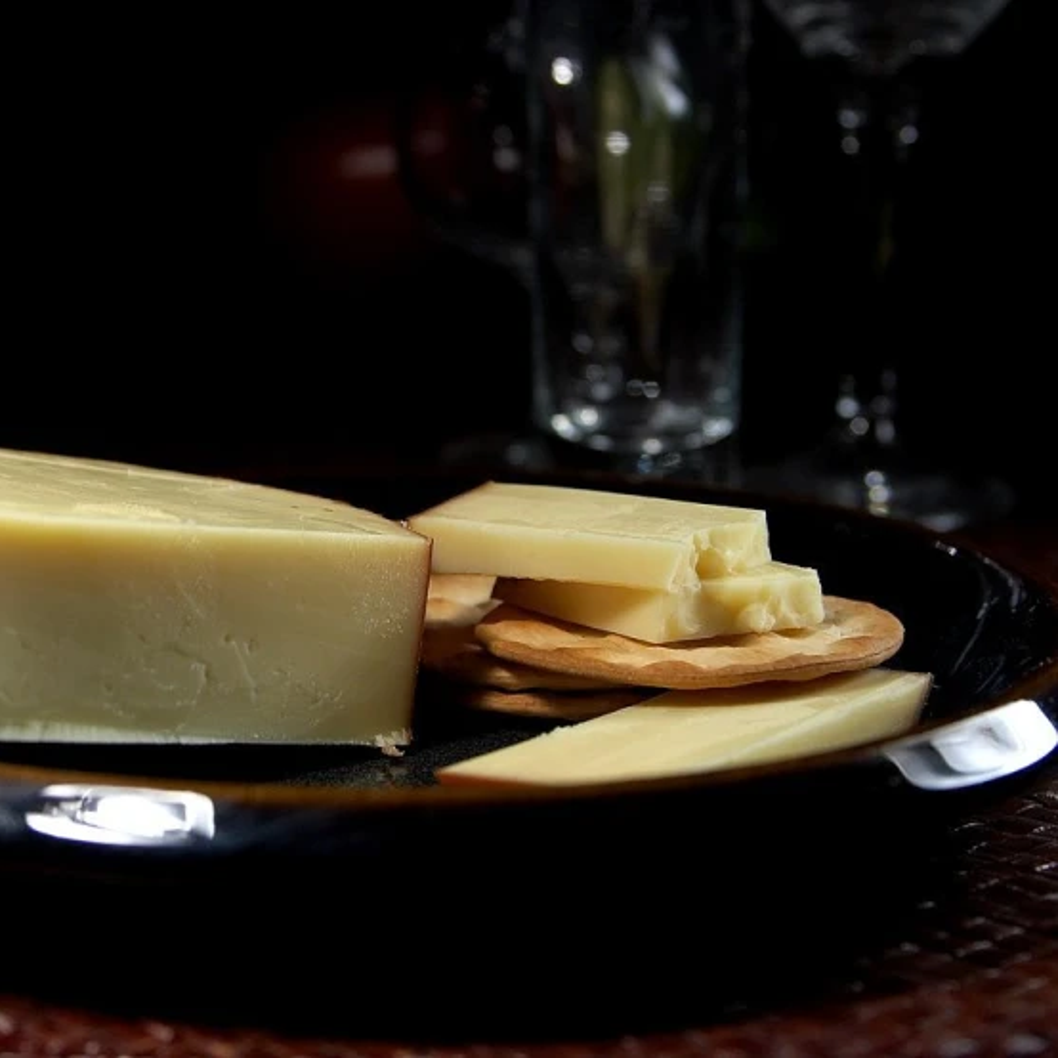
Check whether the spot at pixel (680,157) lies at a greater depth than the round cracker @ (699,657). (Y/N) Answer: Y.
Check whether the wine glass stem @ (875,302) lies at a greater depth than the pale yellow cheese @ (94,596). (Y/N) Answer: Y.
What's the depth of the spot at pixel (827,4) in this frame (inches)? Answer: 24.8 in.
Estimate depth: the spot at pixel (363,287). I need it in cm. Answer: 75.9 cm.
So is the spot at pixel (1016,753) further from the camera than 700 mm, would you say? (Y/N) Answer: N.
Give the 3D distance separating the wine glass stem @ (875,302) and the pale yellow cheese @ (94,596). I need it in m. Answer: 0.338 m.
